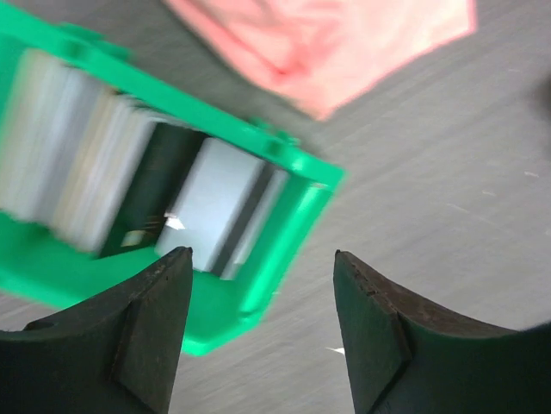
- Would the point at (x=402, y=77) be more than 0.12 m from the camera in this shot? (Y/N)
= Y
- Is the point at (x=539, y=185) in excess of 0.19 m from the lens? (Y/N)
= Y
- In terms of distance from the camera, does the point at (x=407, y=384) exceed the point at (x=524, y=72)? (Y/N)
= N
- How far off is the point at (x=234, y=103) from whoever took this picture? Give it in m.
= 0.233
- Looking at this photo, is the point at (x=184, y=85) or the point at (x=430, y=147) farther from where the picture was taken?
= point at (x=430, y=147)
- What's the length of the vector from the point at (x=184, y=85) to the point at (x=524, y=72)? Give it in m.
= 0.226
